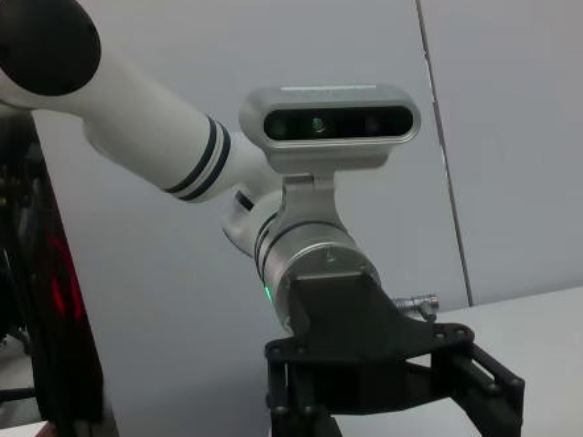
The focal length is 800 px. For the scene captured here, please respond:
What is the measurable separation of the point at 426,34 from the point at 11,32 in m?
0.486

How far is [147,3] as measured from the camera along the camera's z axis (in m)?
0.881

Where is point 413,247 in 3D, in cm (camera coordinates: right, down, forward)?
(14.0, 3.3, 91.1)

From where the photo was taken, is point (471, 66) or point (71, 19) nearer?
point (71, 19)

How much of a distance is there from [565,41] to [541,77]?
0.042 m

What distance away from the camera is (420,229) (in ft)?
2.966

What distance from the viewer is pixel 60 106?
0.528 meters

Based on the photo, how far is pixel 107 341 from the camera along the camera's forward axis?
959 mm

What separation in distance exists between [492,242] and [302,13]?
0.330 m

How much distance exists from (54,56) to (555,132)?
55.9 cm

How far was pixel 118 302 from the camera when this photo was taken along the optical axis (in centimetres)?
94.8

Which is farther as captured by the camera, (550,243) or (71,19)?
(550,243)

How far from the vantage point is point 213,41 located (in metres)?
0.884

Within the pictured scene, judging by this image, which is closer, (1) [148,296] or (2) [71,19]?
(2) [71,19]

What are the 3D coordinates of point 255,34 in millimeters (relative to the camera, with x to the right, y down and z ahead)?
(-39, -200, 877)

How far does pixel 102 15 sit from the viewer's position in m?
0.889

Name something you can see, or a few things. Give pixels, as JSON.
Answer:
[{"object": "counter", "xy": [577, 333]}]

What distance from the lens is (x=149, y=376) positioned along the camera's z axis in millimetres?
964
